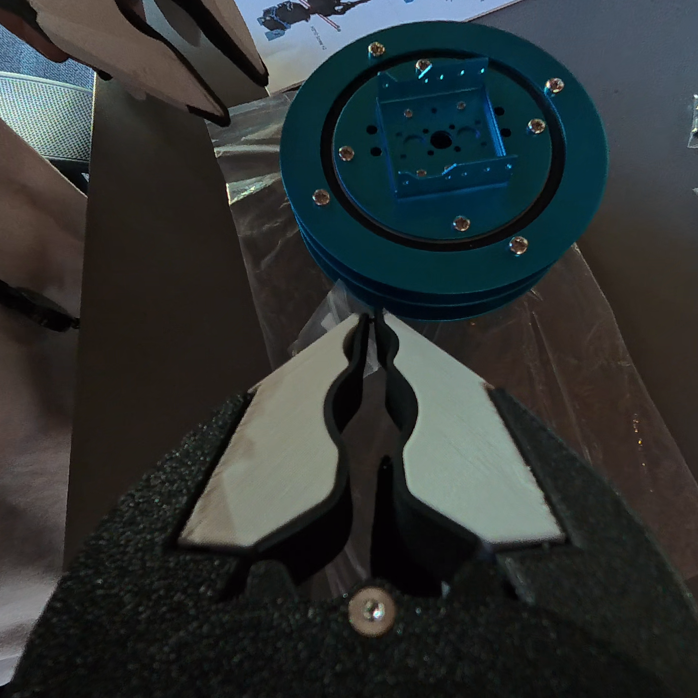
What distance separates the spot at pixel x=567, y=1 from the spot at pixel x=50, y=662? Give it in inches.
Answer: approx 15.1 in
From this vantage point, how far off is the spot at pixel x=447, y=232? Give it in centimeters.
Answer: It's 13.8 cm away.
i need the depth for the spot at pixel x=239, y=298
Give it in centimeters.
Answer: Close to 22.1 cm.
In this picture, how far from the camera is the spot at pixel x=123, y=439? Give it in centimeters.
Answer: It's roughly 20.6 cm from the lens.
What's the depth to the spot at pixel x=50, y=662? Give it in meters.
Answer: I'd say 0.053 m.
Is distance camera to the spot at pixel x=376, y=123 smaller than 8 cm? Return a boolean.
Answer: False
